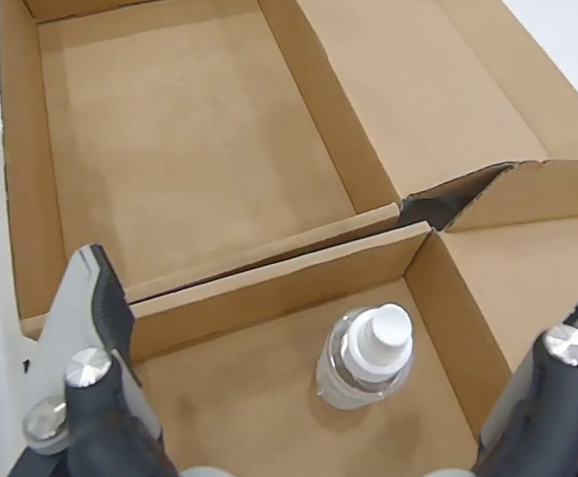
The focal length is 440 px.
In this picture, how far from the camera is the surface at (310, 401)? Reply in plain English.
27.3 cm.
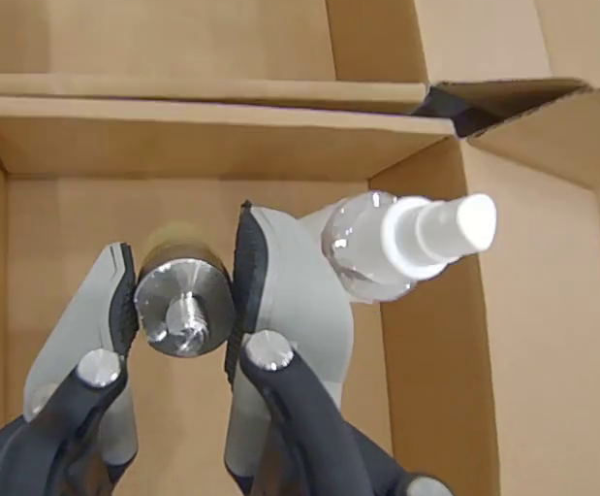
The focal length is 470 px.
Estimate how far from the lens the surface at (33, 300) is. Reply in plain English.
It's roughly 20.4 cm from the lens.
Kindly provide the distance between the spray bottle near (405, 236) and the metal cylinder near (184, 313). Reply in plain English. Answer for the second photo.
They're about 7.4 cm apart.
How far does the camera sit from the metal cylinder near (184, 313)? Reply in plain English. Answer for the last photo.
Approximately 10.6 cm.
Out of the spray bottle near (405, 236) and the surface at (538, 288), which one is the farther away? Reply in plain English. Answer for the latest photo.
The farther one is the surface at (538, 288).
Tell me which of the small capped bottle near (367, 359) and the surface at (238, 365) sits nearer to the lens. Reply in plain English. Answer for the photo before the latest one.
The small capped bottle near (367, 359) is closest.
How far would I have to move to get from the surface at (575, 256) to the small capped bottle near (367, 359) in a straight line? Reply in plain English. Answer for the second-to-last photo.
Close to 21.0 cm.
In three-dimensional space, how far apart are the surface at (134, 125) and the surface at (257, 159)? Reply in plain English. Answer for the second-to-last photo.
My estimate is 10.4 cm.
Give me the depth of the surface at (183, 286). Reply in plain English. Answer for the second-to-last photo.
About 24.0 cm.
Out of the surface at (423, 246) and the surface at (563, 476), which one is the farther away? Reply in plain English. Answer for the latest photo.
The surface at (563, 476) is the farther one.
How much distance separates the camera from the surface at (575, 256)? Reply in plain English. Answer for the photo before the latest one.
The surface at (575, 256) sits about 28.2 cm away.
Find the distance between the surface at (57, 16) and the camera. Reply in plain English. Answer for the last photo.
I'd estimate 22.6 cm.
